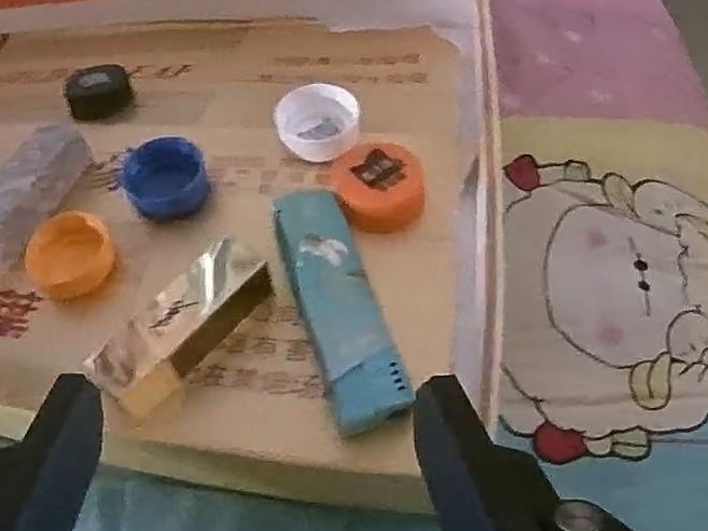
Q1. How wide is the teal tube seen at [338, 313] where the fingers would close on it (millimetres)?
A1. That'd be about 22 millimetres.

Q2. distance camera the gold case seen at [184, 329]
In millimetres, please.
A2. The gold case seen at [184, 329] sits about 185 millimetres away.

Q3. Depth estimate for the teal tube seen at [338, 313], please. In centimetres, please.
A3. Roughly 18.5 centimetres.

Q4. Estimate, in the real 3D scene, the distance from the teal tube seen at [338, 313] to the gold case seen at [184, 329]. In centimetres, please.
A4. About 4.4 centimetres.

